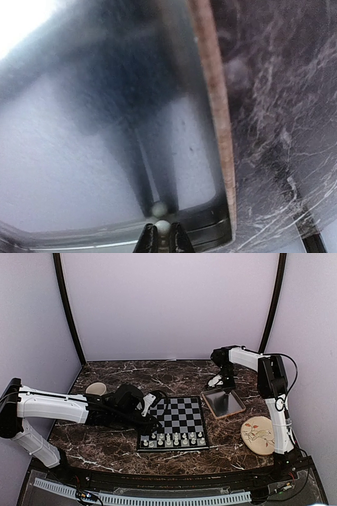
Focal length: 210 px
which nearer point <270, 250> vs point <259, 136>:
point <259, 136>
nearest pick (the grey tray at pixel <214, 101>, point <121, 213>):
grey tray at pixel <214, 101>
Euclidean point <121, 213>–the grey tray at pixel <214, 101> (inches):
3
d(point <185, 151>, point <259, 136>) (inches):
1
